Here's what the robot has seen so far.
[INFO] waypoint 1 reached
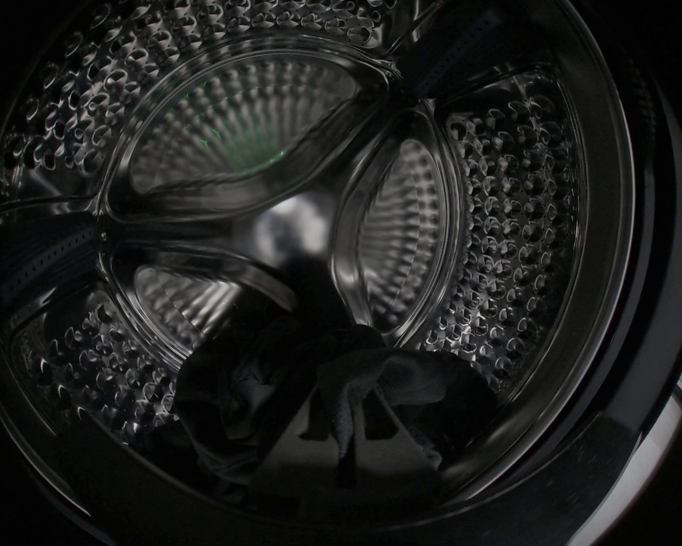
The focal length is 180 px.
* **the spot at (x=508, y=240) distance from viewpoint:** 17.7 centimeters
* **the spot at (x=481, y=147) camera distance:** 16.3 centimeters
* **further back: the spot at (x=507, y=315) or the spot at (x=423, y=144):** The spot at (x=423, y=144)
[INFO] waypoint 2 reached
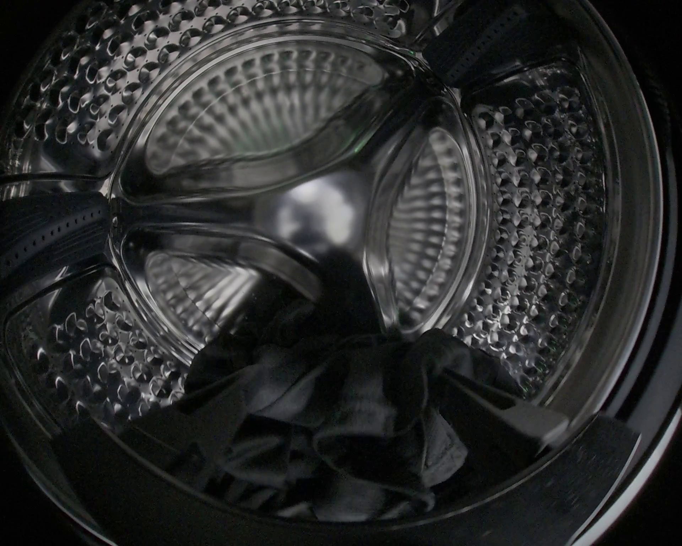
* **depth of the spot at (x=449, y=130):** 18.1 centimeters
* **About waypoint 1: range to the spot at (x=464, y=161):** 19.7 centimeters
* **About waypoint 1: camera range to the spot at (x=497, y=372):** 16.0 centimeters
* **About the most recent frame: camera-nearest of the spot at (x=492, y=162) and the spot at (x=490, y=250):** The spot at (x=492, y=162)
